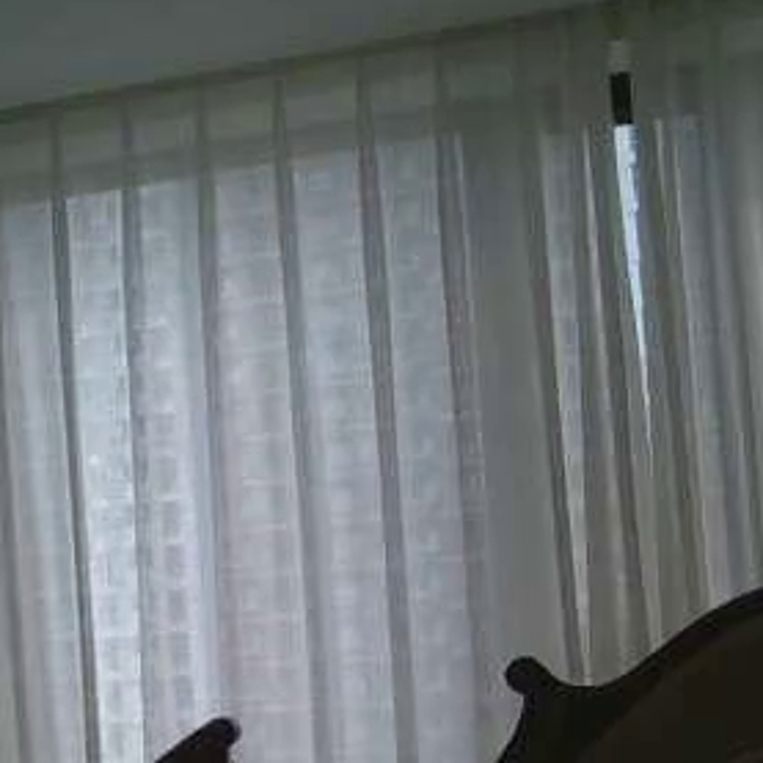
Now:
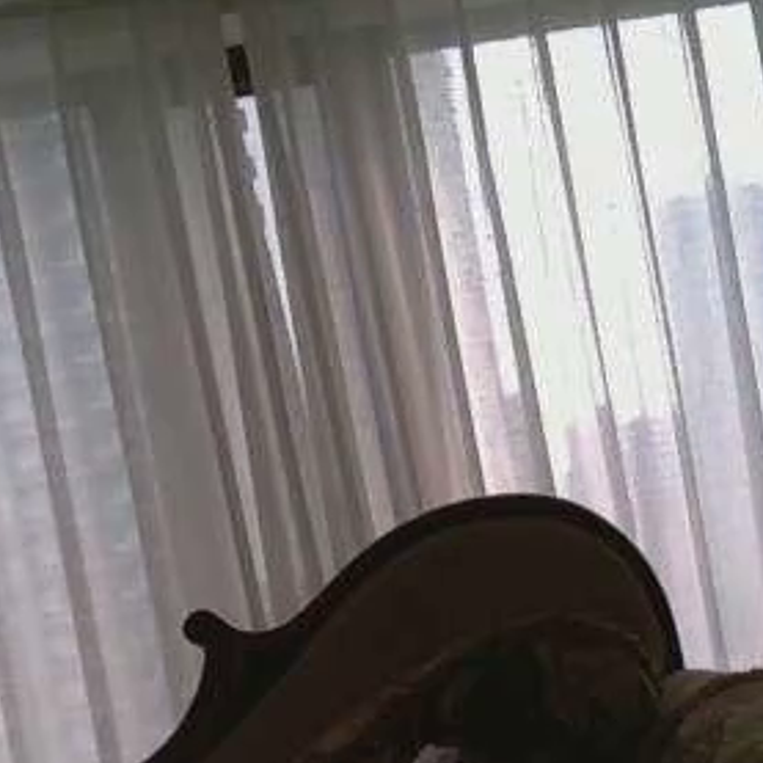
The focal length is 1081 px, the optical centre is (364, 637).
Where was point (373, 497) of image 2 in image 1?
[712, 553]
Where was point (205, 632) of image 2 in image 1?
[527, 680]
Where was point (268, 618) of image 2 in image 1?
[587, 669]
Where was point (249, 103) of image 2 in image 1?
[627, 133]
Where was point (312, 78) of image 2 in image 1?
[697, 107]
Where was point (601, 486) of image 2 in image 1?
out of view
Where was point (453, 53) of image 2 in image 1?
out of view
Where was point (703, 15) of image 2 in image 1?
out of view
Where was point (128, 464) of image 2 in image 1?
[461, 493]
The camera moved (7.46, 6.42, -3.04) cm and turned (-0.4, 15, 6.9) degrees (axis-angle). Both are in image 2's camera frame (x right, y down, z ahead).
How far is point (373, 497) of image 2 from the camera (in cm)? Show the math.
Same point in image 1: (712, 553)
Lens distortion: small
With the camera's turn undone = (712, 553) rotated by (0.4, -15, -6.9) degrees = (406, 527)
Parallax in x = 406 - 373 = 33 px
Pixels from centre = 406 - 364 = 42 px
Depth = (focal length · move right - pixels from centre · move ahead) / parallax = (1081 · 7.46 - 42 · (-3.04)) / 33 = (8064.26 - (-127.68)) / 33 = 8191.94 / 33 = 248.2 cm
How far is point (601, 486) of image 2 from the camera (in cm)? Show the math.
Same point in image 1: out of view, so can't triangulate
Estimated depth ≈ 246.0 cm
